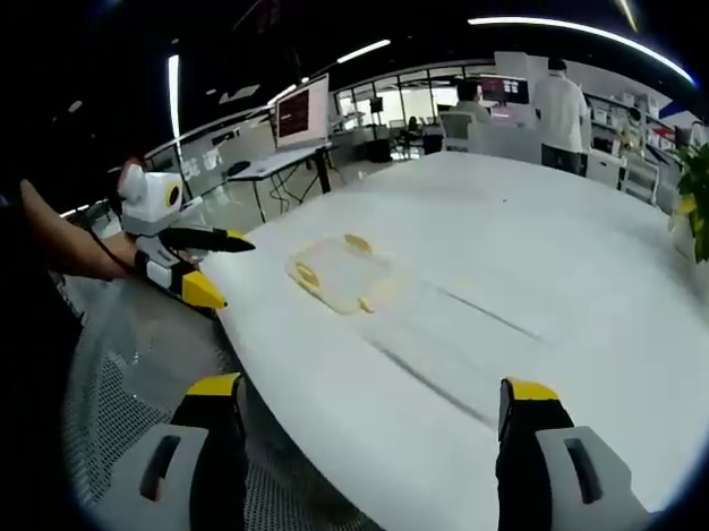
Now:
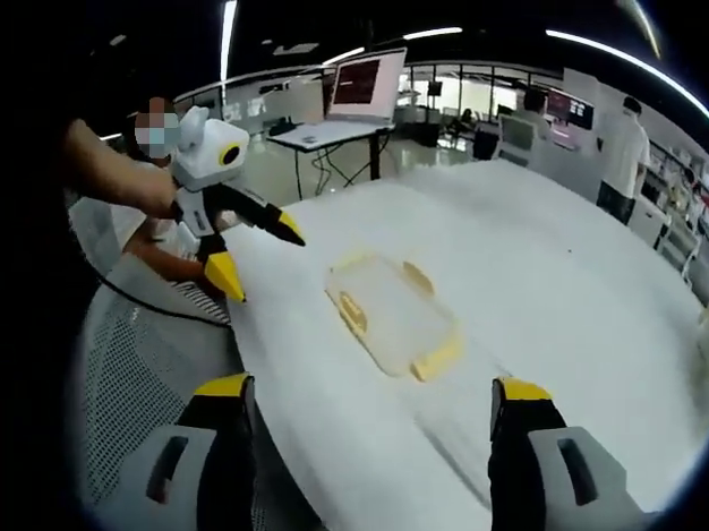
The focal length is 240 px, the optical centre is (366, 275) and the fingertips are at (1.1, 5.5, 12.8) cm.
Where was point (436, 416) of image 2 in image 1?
[385, 333]
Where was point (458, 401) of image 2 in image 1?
[404, 320]
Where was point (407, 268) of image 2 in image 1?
[348, 239]
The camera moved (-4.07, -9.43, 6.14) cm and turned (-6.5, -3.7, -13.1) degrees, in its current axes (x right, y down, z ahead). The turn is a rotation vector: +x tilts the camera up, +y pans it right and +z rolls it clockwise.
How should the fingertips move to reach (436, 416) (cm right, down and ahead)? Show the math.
Match in image 1: (385, 333)
Lens distortion: too large to triangulate
Depth: about 19.2 cm
Right of the camera: about 6.6 cm
Down from the camera: about 13.3 cm
Offset = (right, down, depth) - fingertips = (6.6, 13.3, 19.2) - (1.1, 5.5, 12.8) = (5.5, 7.8, 6.4) cm
Would the fingertips close on that exact spot? no
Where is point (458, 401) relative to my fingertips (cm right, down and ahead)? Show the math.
Match in image 1: (404, 320)
Lens distortion: too large to triangulate
Depth: about 20.1 cm
Right of the camera: about 9.1 cm
Down from the camera: about 12.4 cm
Offset = (right, down, depth) - fingertips = (9.1, 12.4, 20.1) - (1.1, 5.5, 12.8) = (8.0, 6.9, 7.3) cm
Would the fingertips close on that exact spot? no
